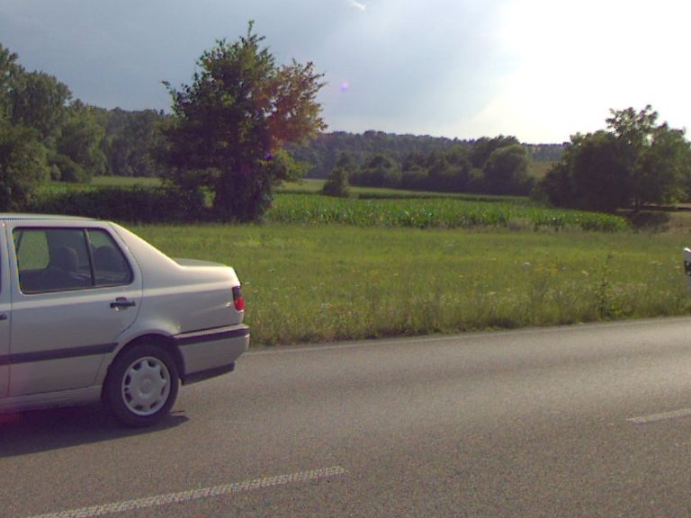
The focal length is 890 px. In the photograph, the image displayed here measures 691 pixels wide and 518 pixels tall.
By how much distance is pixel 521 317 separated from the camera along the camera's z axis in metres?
13.2

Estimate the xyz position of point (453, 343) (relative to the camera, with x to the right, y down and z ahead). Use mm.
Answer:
(1166, 908, 10363)

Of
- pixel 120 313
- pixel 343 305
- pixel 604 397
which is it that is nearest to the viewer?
pixel 120 313

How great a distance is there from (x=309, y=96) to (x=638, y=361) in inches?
1344

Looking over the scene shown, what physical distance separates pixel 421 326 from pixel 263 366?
532 cm

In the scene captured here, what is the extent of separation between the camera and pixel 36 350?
541cm

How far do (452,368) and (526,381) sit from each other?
2.40 ft

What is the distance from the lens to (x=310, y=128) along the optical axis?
1660 inches

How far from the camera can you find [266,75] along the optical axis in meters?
42.9

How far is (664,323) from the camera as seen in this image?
13522 mm

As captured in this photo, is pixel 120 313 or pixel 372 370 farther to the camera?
pixel 372 370

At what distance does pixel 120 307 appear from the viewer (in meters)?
5.80

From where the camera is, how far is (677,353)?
34.5 feet

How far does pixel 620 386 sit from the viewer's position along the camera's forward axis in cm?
860

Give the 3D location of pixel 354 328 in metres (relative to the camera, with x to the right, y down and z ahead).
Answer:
(0.07, 0.84, 11.45)

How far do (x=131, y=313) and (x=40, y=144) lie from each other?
36615mm

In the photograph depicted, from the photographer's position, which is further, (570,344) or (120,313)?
(570,344)

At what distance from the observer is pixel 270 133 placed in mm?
44360

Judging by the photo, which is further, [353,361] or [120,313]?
[353,361]

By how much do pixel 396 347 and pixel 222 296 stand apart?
3.82 meters

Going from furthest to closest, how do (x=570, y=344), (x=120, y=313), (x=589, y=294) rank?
(x=589, y=294)
(x=570, y=344)
(x=120, y=313)

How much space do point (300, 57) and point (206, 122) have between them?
5.76 metres

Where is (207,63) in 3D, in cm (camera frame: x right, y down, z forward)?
(-678, -919, 4263)
